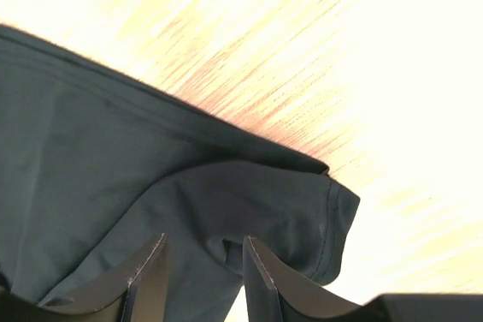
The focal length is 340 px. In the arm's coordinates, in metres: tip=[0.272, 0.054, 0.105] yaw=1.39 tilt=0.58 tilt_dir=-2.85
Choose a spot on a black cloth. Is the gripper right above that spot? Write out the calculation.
Black cloth: at (83, 163)
Spot straight below the gripper: (240, 193)
Offset right in the picture ≈ -0.126 m
Offset up in the picture ≈ 0.007 m
Picture right, in the arm's axes = (cos(yaw), sin(yaw)) = (cos(1.39), sin(1.39)) = (0.180, 0.984)
Picture up, in the arm's axes = (-sin(yaw), cos(yaw)) = (-0.984, 0.180)
Move = offset right × picture right + offset up × picture up = -0.126 × (0.180, 0.984) + 0.007 × (-0.984, 0.180) = (-0.030, -0.123) m
Target = tip + move = (0.272, 0.054) + (-0.030, -0.123) = (0.242, -0.069) m
Distance to move = √((-0.030)² + (-0.123)²) = 0.127 m
Lined up (within 0.02 m)? 0.127 ≥ 0.02, so no
